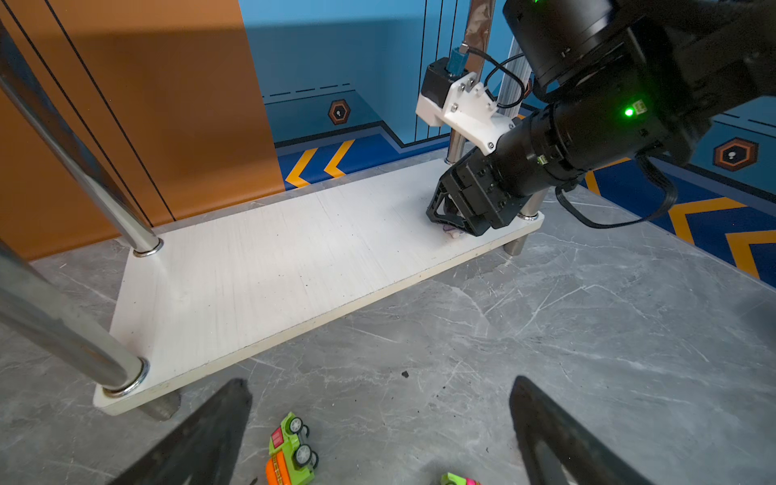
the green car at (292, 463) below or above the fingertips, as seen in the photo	below
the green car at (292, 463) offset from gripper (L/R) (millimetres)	left by 66
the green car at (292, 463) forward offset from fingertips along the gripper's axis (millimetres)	57
